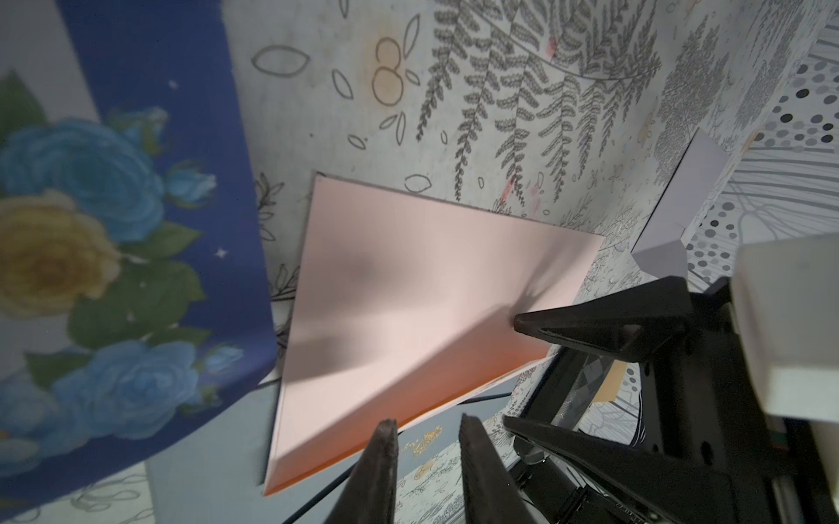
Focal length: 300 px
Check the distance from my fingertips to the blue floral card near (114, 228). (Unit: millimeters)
90

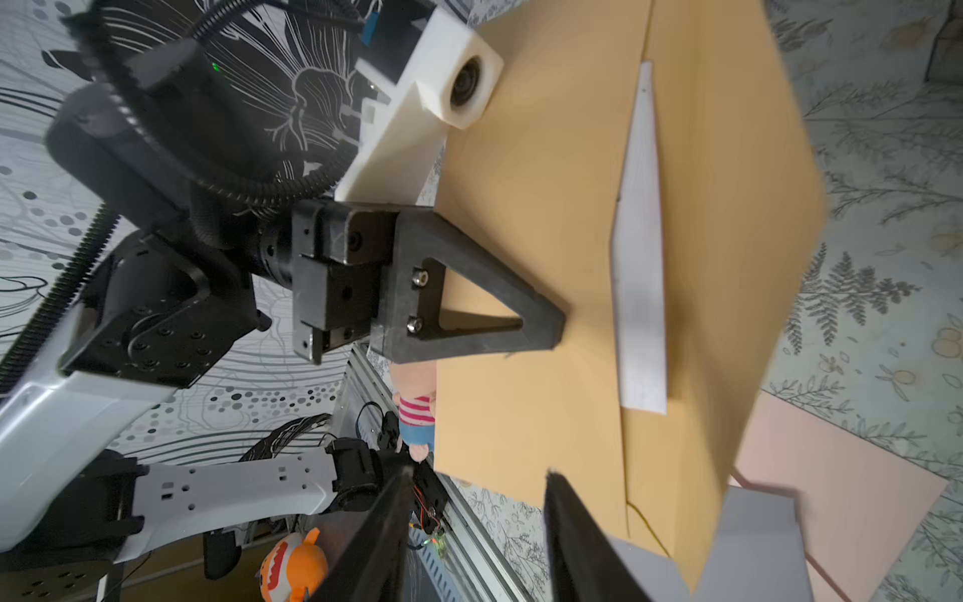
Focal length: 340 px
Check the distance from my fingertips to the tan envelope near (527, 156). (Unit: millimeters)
120

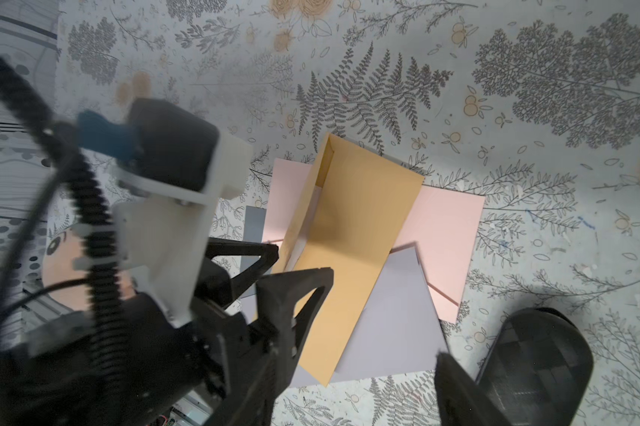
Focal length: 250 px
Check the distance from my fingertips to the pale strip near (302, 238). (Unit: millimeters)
183

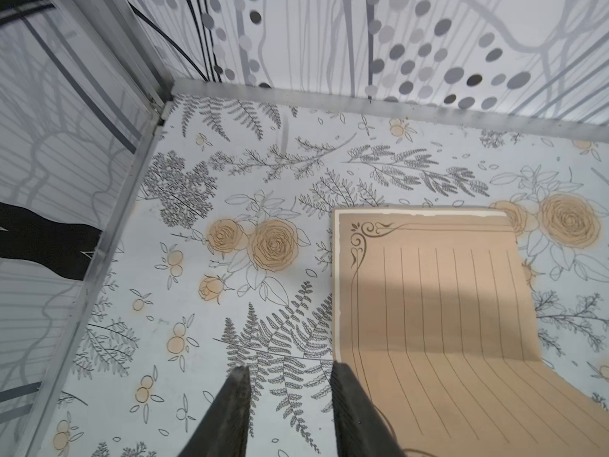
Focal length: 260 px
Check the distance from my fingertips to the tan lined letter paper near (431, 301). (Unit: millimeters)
140

